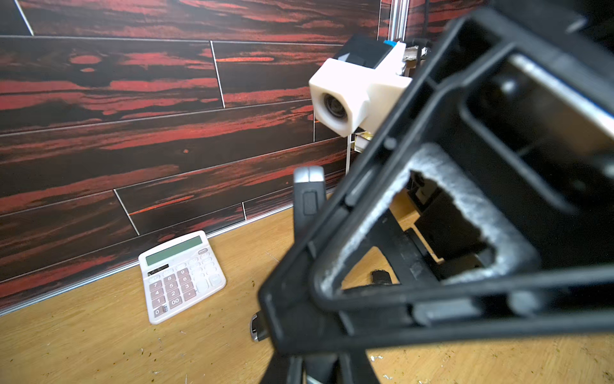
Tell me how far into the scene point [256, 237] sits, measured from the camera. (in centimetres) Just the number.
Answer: 50.1
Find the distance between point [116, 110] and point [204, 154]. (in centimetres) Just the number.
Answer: 15.5
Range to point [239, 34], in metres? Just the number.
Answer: 0.427
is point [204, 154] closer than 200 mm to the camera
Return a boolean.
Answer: false
